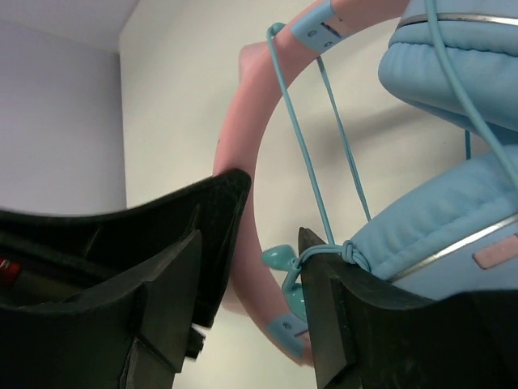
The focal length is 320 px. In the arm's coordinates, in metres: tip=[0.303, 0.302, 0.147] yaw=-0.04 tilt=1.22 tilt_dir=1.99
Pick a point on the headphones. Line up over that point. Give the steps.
Headphones: pixel (445, 241)
Where the gripper would land: (385, 236)
Error right in the picture ≈ 0.084 m
Error up in the picture ≈ -0.002 m
Picture right, in the arm's axes = (cos(yaw), sin(yaw)) = (cos(-0.04), sin(-0.04)) = (0.999, -0.040)
Picture up, in the arm's axes = (-sin(yaw), cos(yaw)) = (0.040, 0.999)
Move = error right × picture right + error up × picture up = 0.084 × (0.999, -0.040) + (-0.002) × (0.040, 0.999) = (0.084, -0.005) m
Target = tip + move = (0.303, 0.302) + (0.084, -0.005) = (0.387, 0.297) m
Length of the move = √(0.084² + (-0.005)²) = 0.084 m
Already lined up (within 0.02 m)? 0.084 ≥ 0.02, so no
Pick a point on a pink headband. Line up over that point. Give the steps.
Pink headband: pixel (257, 291)
Where the gripper would land: (385, 236)
Error right in the picture ≈ -0.017 m
Error up in the picture ≈ -0.028 m
Picture right, in the arm's axes = (cos(yaw), sin(yaw)) = (cos(-0.04), sin(-0.04)) = (0.999, -0.040)
Picture up, in the arm's axes = (-sin(yaw), cos(yaw)) = (0.040, 0.999)
Move = error right × picture right + error up × picture up = -0.017 × (0.999, -0.040) + (-0.028) × (0.040, 0.999) = (-0.018, -0.027) m
Target = tip + move = (0.303, 0.302) + (-0.018, -0.027) = (0.285, 0.275) m
Length of the move = √((-0.018)² + (-0.027)²) = 0.032 m
Already lined up (within 0.02 m)? 0.032 ≥ 0.02, so no
